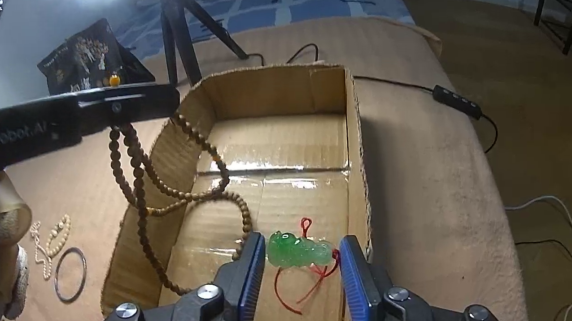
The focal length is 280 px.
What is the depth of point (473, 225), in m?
0.206
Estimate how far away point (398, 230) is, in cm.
21.6
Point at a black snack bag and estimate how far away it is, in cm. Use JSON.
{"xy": [85, 62], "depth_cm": 35.0}
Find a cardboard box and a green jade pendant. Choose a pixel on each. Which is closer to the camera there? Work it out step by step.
Cardboard box: pixel (285, 129), depth ≈ 29.1 cm
Green jade pendant: pixel (287, 250), depth ≈ 11.5 cm
Compare the depths: 11.5 < 29.1
Answer: green jade pendant
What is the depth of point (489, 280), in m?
0.175
